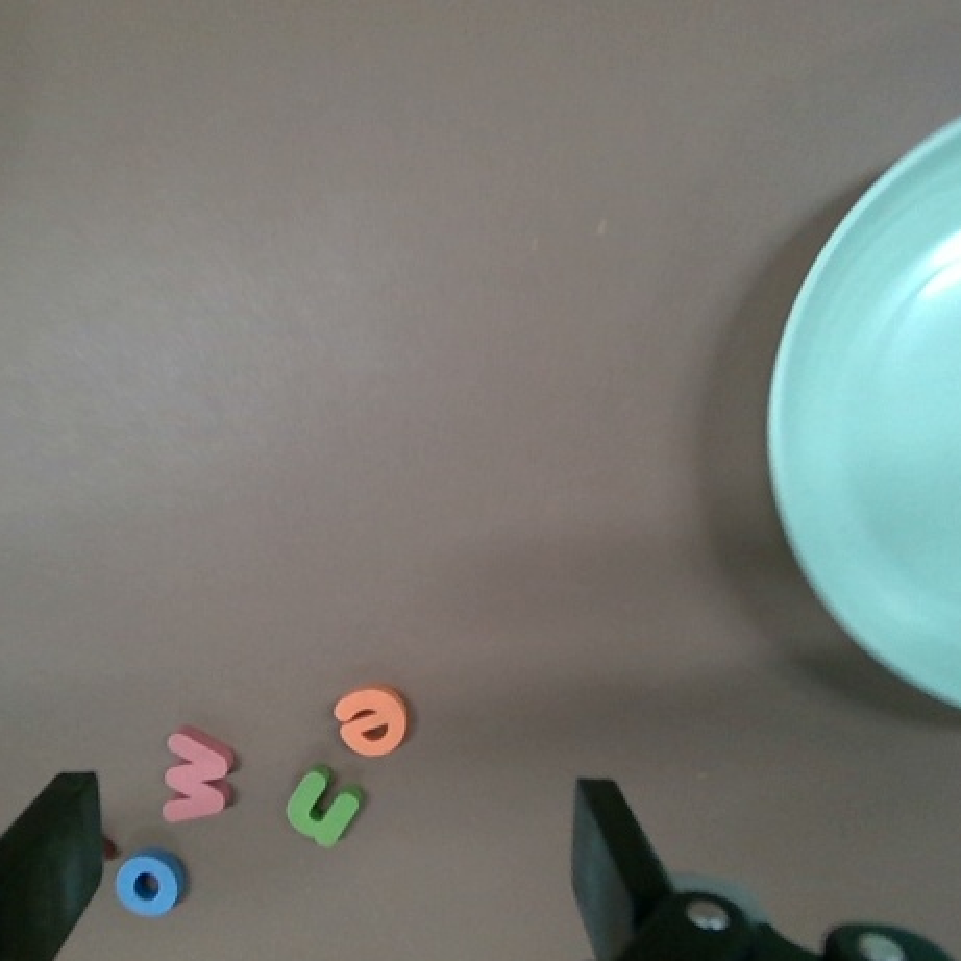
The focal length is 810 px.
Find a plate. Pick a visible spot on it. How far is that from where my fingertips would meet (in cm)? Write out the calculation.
Where the fingertips would meet: pixel (344, 797), depth ≈ 16.4 cm
Plate: pixel (914, 411), depth ≈ 26.8 cm
Forward = object depth − fingertip depth = 26.8 − 16.4 = 10.4 cm
Right of the fingertips ≈ 18.4 cm
Down from the fingertips ≈ -9.1 cm
Total distance = √(forward² + right² + down²) = √(10.4² + 18.4² + (-9.1)²) = 23.0 cm
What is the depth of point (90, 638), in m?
0.32
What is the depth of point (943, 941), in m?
0.29
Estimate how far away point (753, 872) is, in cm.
29.4
